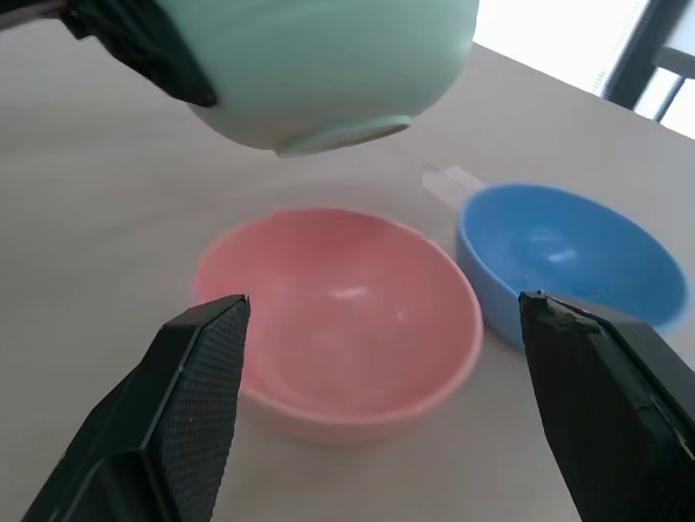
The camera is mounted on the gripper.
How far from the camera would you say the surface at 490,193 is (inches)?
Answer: approx. 12.0 inches
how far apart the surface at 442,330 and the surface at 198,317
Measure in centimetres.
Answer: approx. 17.3 centimetres
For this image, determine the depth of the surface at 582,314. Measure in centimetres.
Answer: approx. 8.1 centimetres
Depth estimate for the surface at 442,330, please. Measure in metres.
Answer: approx. 0.237 metres
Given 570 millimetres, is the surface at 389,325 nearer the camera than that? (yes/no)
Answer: yes
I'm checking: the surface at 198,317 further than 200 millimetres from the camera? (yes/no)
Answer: no
